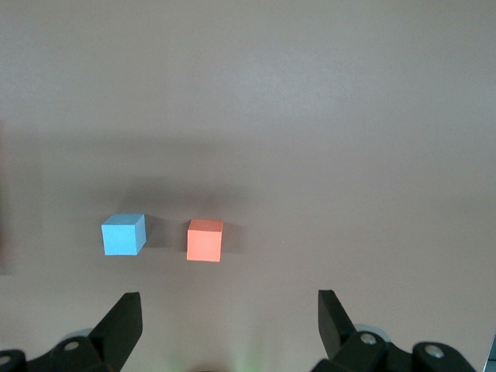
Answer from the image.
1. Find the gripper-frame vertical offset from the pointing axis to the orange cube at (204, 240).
Down 8.2 centimetres.
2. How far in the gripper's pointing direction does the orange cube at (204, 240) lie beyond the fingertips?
Around 38.0 centimetres.
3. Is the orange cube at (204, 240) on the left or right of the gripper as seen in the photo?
Left.
